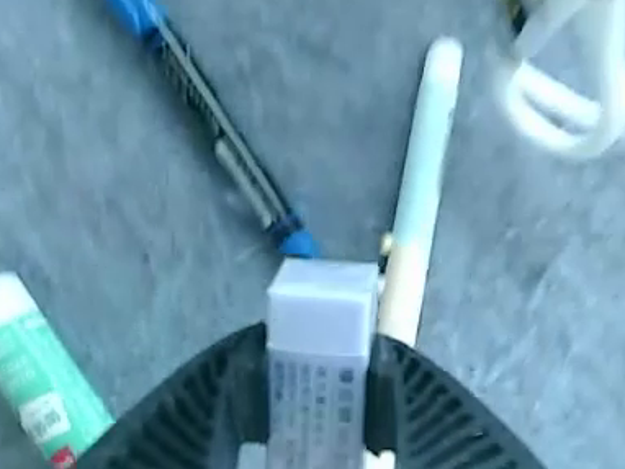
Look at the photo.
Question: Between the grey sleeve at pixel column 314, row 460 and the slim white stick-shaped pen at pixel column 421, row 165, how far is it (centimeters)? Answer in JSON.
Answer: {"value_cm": 12.0}

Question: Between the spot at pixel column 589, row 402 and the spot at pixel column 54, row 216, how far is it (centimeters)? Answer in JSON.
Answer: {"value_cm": 16.9}

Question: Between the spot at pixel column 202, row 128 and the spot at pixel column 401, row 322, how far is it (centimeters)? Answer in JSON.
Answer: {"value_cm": 8.4}

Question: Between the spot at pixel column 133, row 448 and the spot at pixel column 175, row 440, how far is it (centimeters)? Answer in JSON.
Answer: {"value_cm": 0.5}

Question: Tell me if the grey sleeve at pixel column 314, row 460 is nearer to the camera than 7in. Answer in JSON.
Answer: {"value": true}

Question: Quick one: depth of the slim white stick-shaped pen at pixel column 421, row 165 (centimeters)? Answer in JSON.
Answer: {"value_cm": 22.2}

